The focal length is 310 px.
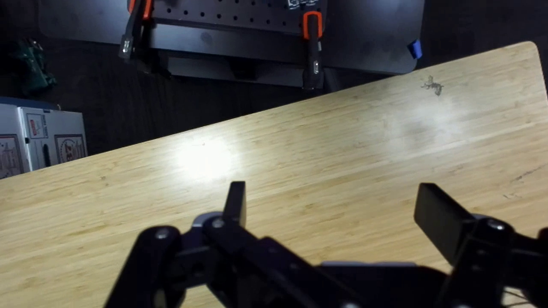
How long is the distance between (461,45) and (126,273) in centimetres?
152.8

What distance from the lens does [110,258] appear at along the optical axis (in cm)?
58.5

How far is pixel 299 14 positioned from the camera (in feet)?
1.563

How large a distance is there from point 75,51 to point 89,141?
368 millimetres

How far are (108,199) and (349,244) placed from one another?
1.484 feet

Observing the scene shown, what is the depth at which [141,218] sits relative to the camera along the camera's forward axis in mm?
580

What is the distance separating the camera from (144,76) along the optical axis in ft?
4.197

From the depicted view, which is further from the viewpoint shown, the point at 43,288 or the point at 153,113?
the point at 153,113

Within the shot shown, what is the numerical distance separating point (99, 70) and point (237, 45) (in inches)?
40.56

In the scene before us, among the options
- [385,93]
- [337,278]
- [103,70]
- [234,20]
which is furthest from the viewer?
[103,70]

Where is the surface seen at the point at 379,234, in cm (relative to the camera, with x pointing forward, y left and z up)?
(58.3, -19.7, -14.7)

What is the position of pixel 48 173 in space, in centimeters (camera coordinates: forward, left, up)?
(57.1, 40.9, -3.2)

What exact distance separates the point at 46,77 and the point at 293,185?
1195 mm

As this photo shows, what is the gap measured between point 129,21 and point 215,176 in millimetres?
281

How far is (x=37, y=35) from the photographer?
125.5 cm

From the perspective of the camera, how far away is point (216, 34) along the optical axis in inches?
19.17

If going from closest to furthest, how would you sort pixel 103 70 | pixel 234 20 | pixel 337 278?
pixel 337 278 → pixel 234 20 → pixel 103 70

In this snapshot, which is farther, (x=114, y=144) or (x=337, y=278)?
(x=114, y=144)

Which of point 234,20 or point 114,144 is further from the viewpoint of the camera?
point 114,144

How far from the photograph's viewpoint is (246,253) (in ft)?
0.300

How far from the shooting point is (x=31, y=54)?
1212mm

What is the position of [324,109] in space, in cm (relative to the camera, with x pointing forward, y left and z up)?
(56.7, -9.1, 8.3)

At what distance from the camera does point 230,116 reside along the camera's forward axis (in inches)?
51.43
